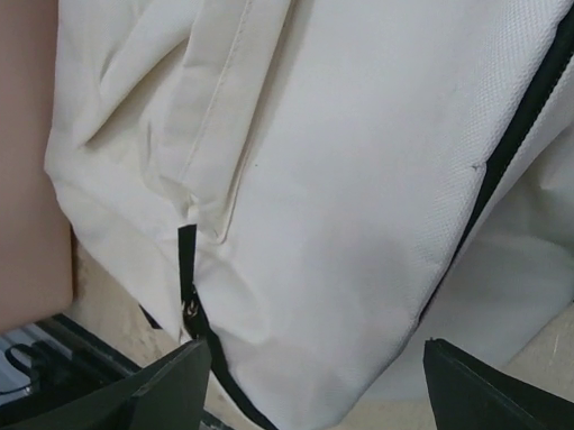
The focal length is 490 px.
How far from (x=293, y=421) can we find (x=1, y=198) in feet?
1.096

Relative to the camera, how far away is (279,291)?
254mm

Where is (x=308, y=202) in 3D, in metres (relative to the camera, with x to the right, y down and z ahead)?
(0.011, -0.006, 0.242)

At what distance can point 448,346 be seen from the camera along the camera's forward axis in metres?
0.127

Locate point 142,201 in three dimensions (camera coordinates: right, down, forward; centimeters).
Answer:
(-10.0, -0.9, 35.0)

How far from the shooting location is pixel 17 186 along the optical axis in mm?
422

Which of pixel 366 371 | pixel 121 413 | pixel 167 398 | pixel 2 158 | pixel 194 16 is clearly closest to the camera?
pixel 121 413

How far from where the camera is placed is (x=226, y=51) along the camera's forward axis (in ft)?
0.791

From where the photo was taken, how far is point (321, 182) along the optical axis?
234 millimetres

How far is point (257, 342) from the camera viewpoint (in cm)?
25.3

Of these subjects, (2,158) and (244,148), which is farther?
(2,158)

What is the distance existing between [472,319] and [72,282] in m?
0.400

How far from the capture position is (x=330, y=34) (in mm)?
222

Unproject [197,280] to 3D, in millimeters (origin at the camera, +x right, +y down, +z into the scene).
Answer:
(-53, 39, 295)

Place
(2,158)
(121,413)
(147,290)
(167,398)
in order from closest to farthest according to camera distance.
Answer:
(121,413)
(167,398)
(147,290)
(2,158)

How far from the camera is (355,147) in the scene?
0.215 metres

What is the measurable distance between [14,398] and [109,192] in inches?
8.58

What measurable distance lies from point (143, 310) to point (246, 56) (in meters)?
0.226

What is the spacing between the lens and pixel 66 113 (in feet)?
1.333

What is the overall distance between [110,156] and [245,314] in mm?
177

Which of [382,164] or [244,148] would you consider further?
[244,148]

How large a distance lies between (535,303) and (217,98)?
179mm
